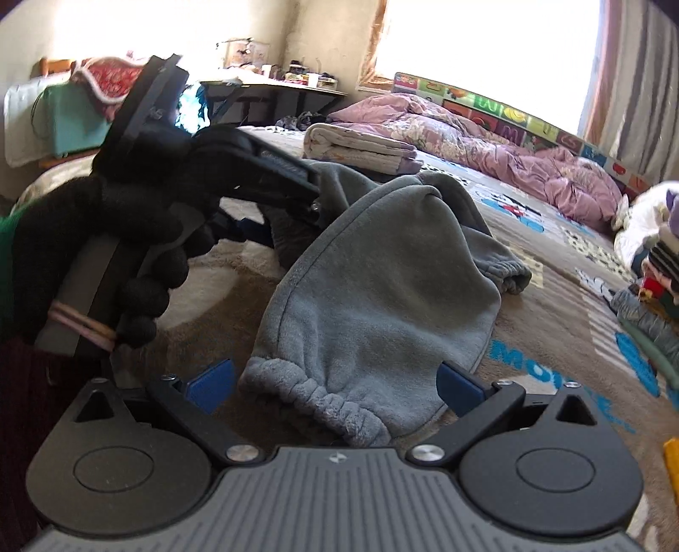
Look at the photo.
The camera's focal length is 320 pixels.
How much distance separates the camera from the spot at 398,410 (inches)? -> 6.7 in
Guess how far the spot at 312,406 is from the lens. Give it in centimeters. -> 15.4 cm
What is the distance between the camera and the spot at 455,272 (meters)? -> 0.264 m
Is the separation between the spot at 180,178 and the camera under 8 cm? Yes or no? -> No
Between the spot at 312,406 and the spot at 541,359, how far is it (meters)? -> 0.222 m
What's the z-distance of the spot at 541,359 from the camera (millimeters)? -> 243 mm
